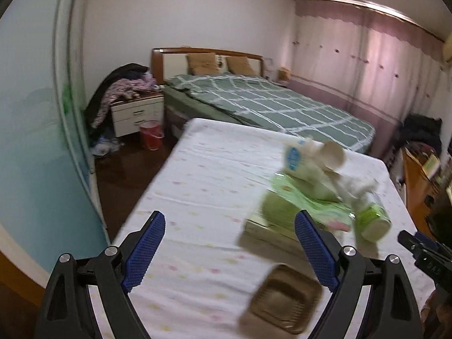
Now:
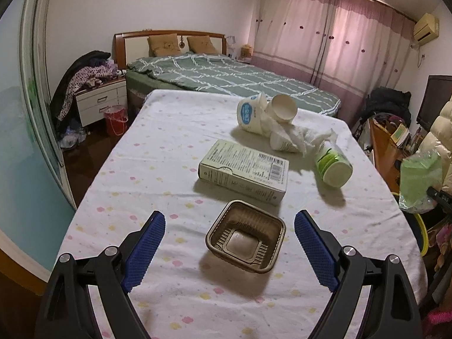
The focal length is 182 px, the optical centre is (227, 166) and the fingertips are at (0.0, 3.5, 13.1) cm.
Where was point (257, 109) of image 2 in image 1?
[304, 156]
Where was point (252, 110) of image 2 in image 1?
[299, 156]
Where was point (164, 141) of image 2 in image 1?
[206, 182]
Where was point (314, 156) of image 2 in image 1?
[356, 208]
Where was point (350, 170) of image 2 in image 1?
[389, 225]
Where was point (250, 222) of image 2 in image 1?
[291, 282]
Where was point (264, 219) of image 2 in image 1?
[304, 281]
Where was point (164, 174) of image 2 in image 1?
[206, 223]
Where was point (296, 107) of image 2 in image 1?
[342, 155]
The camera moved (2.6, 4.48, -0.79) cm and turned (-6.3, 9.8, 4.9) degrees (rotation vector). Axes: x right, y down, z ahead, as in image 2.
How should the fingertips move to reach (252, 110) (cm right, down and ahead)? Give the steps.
In image 1: (299, 156)
Lens distortion: too large to triangulate
Estimated depth: about 33.1 cm
Right of the camera: about 4.7 cm
Down from the camera: about -10.6 cm
From the fingertips = (right, down, depth) - fingertips = (4.7, -10.6, 33.1) - (0.0, 3.5, 13.1) = (4.7, -14.1, 20.0) cm
Would closing now pinch that exact spot? no
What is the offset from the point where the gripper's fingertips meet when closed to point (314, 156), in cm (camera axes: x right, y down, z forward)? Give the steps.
In image 1: (356, 208)
Lens distortion: too large to triangulate
Estimated depth: about 31.5 cm
Right of the camera: about 16.4 cm
Down from the camera: about -1.8 cm
From the fingertips = (right, down, depth) - fingertips = (16.4, -1.8, 31.5) - (0.0, 3.5, 13.1) = (16.4, -5.3, 18.4) cm
Would closing now pinch that exact spot? no
